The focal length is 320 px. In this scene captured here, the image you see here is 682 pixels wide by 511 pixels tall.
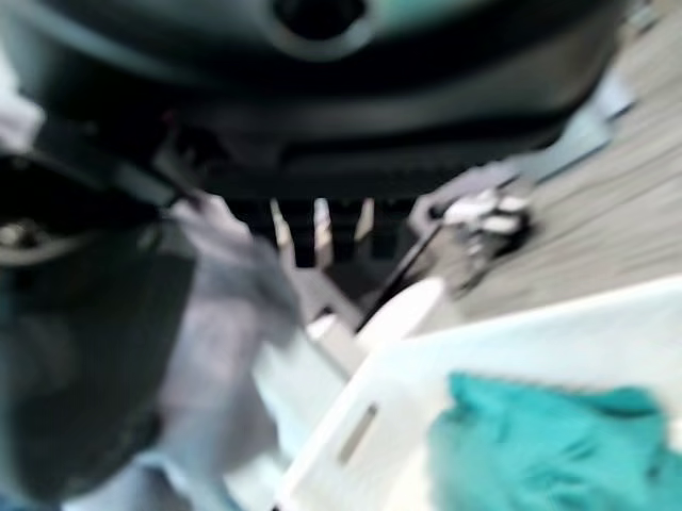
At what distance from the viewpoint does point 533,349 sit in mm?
305

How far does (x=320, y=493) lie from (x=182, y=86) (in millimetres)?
436

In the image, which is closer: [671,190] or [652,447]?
[652,447]

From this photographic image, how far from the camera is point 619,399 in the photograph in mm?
252

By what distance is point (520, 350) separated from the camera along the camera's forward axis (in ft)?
1.042

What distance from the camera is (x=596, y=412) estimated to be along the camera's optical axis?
0.838 ft

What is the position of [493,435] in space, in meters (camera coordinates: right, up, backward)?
(0.143, -0.158, -0.301)

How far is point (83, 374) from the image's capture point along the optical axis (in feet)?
0.208

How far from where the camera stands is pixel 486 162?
6.2 cm

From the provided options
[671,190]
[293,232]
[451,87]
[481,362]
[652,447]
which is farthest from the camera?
[671,190]

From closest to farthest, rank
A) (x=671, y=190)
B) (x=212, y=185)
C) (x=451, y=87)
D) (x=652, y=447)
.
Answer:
1. (x=451, y=87)
2. (x=212, y=185)
3. (x=652, y=447)
4. (x=671, y=190)

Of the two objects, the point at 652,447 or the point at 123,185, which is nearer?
the point at 123,185

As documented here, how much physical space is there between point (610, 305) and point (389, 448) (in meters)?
0.311

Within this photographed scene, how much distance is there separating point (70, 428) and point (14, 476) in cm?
1.7

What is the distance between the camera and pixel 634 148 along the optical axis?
1481 millimetres

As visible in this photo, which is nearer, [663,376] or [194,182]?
[194,182]

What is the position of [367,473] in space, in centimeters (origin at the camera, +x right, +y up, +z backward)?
(3.4, -25.9, -40.4)

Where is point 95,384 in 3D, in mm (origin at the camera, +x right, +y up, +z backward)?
(-50, -24, -66)

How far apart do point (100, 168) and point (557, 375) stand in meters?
0.357

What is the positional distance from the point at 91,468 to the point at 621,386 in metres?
0.339

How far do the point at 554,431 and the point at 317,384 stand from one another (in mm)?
276

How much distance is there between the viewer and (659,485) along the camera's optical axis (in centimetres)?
19.7

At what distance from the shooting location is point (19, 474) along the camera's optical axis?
67 mm
